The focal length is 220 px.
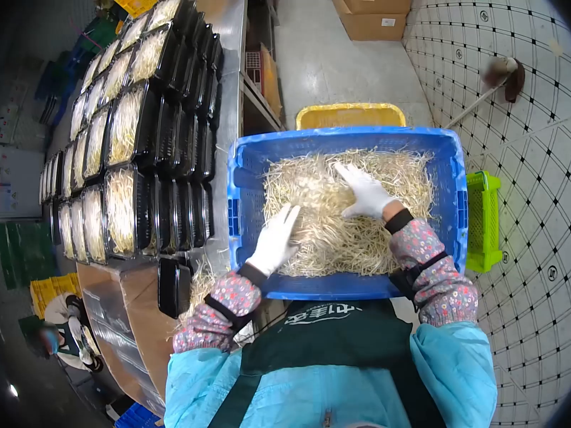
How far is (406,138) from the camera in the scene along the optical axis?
45.8cm

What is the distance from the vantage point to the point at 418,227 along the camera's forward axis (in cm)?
34.1

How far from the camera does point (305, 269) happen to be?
0.605m

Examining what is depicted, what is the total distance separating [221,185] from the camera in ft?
1.993

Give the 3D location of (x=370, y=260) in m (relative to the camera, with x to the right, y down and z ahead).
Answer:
(0.237, 0.131, 0.572)

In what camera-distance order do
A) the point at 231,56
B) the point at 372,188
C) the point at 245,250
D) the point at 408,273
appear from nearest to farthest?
the point at 408,273, the point at 372,188, the point at 245,250, the point at 231,56

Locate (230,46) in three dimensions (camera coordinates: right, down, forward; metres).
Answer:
(-0.200, -0.605, 0.603)

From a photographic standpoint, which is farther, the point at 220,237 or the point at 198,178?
the point at 220,237

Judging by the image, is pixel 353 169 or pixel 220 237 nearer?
pixel 353 169

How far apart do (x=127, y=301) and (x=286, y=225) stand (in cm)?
51.7

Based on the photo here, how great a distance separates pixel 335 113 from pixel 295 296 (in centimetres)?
70.6

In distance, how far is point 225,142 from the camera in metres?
0.597

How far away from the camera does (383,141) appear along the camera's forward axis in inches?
19.39

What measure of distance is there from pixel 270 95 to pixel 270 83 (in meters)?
0.081

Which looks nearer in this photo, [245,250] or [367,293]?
[367,293]

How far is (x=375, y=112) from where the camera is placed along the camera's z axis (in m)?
0.730

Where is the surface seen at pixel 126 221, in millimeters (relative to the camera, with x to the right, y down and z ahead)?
(-297, 15, 333)

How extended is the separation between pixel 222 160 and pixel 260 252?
0.301 metres

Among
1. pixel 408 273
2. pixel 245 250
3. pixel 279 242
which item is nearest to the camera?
pixel 408 273

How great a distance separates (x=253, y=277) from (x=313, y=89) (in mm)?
1340

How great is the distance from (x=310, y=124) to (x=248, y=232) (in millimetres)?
548

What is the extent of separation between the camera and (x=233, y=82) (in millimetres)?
598

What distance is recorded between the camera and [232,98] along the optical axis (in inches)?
23.50
